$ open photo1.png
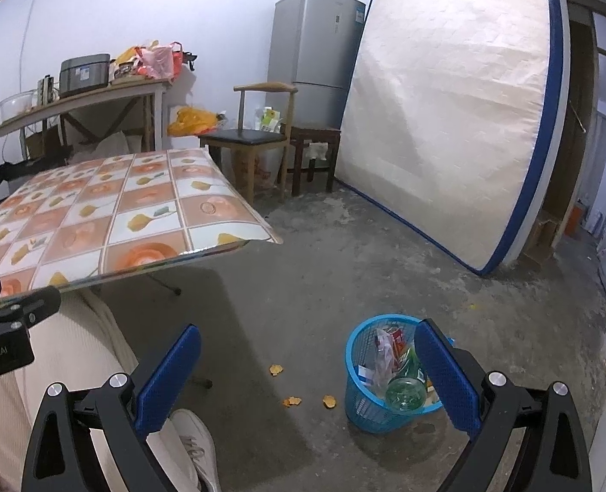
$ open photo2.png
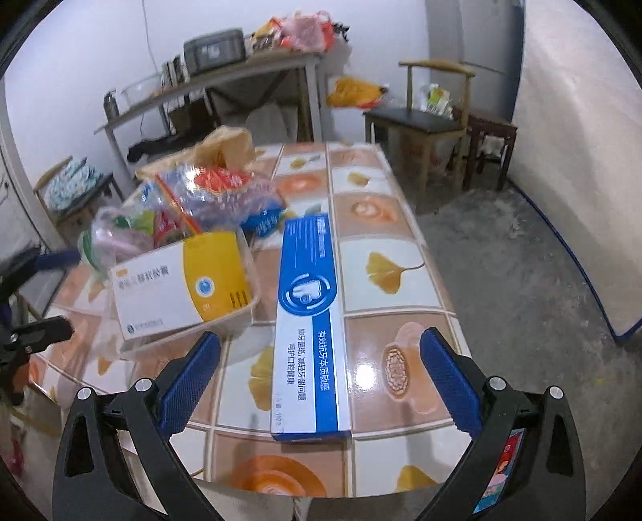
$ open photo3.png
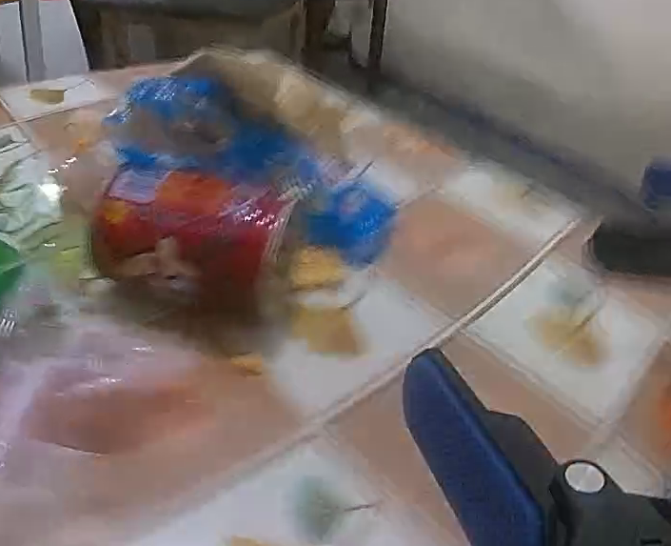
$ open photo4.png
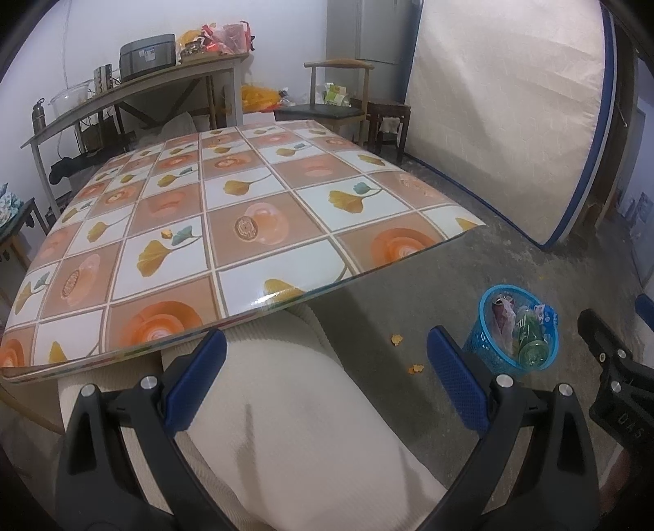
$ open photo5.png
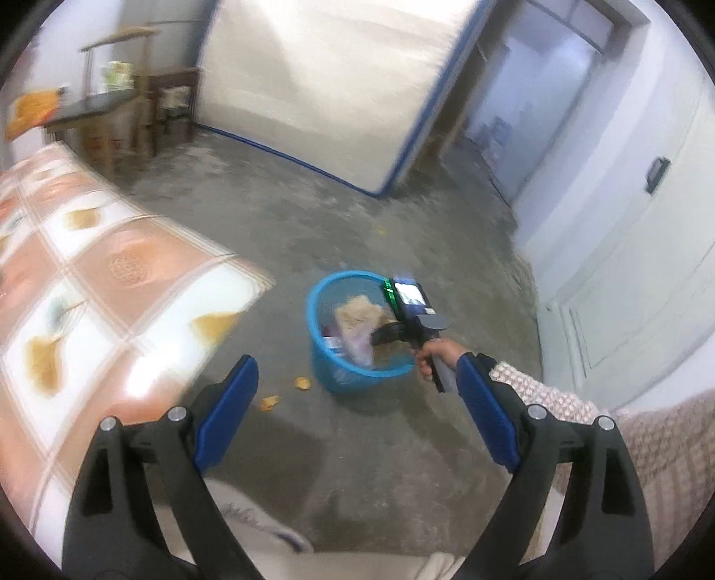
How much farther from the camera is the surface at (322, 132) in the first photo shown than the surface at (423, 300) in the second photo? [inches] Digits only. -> 51.2
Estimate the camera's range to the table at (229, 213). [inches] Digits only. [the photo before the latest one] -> 9.3
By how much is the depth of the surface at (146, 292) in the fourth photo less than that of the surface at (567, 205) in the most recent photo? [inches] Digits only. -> 41.5
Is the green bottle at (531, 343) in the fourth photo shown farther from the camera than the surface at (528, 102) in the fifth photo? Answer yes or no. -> No.
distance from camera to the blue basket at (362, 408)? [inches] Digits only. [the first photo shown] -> 17.3
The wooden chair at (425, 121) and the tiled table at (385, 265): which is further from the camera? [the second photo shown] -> wooden chair
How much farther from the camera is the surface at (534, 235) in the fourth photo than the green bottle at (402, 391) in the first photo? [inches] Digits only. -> 26.3
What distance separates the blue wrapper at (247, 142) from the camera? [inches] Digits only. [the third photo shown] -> 12.1
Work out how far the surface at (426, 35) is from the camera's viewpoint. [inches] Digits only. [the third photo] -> 69.4
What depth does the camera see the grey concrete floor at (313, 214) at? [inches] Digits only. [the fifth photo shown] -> 41.5
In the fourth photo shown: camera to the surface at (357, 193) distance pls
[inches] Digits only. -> 10.5
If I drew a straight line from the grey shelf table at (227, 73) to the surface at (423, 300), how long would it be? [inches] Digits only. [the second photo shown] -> 39.1
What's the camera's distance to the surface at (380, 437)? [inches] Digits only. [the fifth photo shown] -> 22.5
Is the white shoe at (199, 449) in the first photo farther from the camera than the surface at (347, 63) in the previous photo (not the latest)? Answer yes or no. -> No.
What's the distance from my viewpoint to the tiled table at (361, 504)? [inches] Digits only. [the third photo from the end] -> 8.5
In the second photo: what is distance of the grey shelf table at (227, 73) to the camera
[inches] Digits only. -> 26.6
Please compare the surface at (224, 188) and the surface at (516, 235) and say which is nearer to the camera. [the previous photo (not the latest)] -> surface at (224, 188)
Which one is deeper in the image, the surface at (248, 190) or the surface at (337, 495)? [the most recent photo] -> surface at (248, 190)
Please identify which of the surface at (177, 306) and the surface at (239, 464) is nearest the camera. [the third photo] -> surface at (239, 464)
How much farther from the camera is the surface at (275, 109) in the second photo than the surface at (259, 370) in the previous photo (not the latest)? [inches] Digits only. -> 43.4
